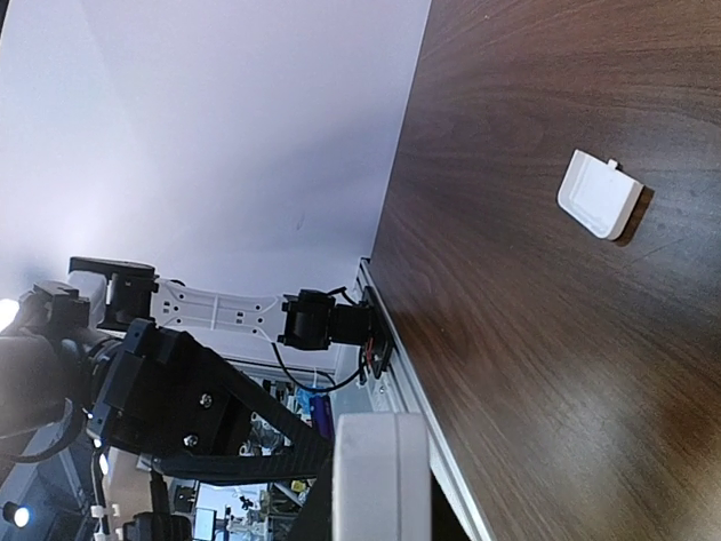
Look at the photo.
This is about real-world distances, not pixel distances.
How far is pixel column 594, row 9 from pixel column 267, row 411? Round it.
13 in
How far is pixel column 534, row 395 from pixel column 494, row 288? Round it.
4 in
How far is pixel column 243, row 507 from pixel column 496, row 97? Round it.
143 in
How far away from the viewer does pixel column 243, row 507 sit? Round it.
115 in
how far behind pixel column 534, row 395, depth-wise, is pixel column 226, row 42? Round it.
15 in
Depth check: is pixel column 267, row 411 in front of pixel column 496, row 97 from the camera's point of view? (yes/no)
Yes
